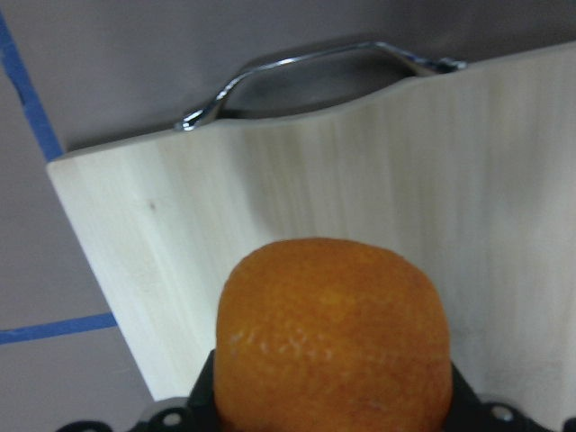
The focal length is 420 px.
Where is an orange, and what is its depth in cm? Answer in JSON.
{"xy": [333, 339], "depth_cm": 11.4}
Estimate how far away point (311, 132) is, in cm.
18.6
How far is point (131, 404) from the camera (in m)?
0.298
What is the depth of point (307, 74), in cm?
18.4
